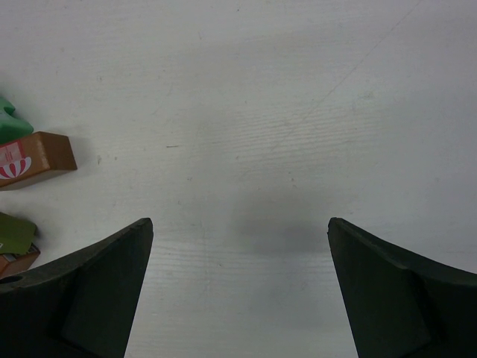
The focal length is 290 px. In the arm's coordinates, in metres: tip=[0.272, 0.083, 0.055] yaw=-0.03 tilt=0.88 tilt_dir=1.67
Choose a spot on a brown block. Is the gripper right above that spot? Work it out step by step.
Brown block: at (40, 156)
Going straight down, the gripper lands at: (256, 207)
Offset right in the image ≈ -0.151 m
Offset up in the image ≈ 0.036 m
Image right, in the arm's axes = (cos(yaw), sin(yaw)) = (cos(-0.03), sin(-0.03)) = (1.000, -0.030)
Image up, in the arm's axes = (-sin(yaw), cos(yaw)) = (0.030, 1.000)
Move = offset right × image right + offset up × image up = -0.151 × (1.000, -0.030) + 0.036 × (0.030, 1.000) = (-0.150, 0.041) m
Target = tip + move = (0.272, 0.083) + (-0.150, 0.041) = (0.122, 0.124) m
Length of the move = √((-0.150)² + 0.041²) = 0.156 m
Lined up (within 0.02 m)? 0.156 ≥ 0.02, so no
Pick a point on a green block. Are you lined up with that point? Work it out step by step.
Green block: at (17, 231)
Going straight down, the gripper lands at: (256, 207)
Offset right in the image ≈ -0.181 m
Offset up in the image ≈ -0.020 m
Image right, in the arm's axes = (cos(yaw), sin(yaw)) = (cos(-0.03), sin(-0.03)) = (1.000, -0.030)
Image up, in the arm's axes = (-sin(yaw), cos(yaw)) = (0.030, 1.000)
Move = offset right × image right + offset up × image up = -0.181 × (1.000, -0.030) + (-0.020) × (0.030, 1.000) = (-0.182, -0.015) m
Target = tip + move = (0.272, 0.083) + (-0.182, -0.015) = (0.090, 0.068) m
Length of the move = √((-0.182)² + (-0.015)²) = 0.183 m
Lined up (within 0.02 m)? 0.183 ≥ 0.02, so no
